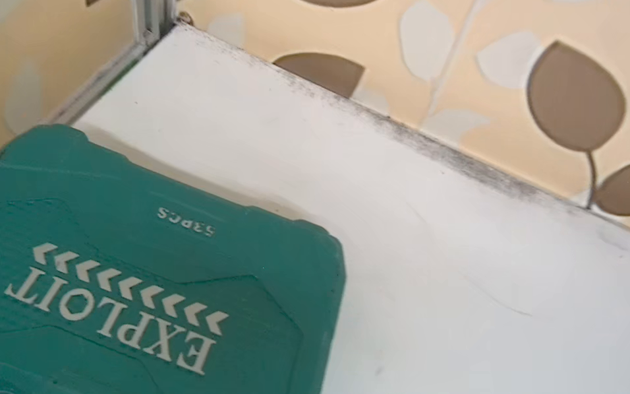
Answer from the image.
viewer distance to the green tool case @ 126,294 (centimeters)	24
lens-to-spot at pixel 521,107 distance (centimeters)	45
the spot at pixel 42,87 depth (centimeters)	37
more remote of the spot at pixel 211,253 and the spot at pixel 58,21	spot at pixel 58,21
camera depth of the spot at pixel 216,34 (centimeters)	50
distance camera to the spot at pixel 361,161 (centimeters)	43
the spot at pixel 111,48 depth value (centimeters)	44
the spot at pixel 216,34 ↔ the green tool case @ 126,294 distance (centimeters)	34
